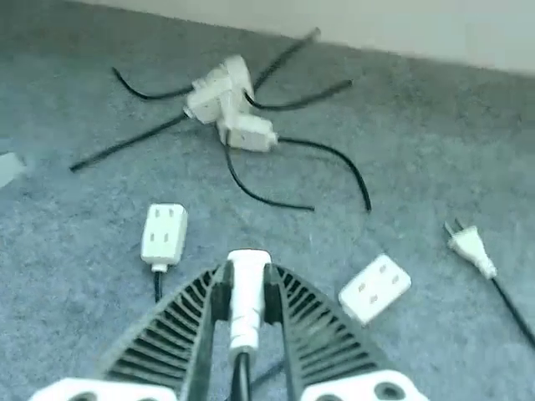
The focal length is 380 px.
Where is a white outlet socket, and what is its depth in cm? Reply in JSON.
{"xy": [165, 233], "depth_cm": 31.0}
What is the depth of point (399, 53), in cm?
44.0
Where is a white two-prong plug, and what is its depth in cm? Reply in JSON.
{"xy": [247, 302], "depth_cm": 11.6}
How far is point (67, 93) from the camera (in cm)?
43.0
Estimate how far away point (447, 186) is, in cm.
34.2
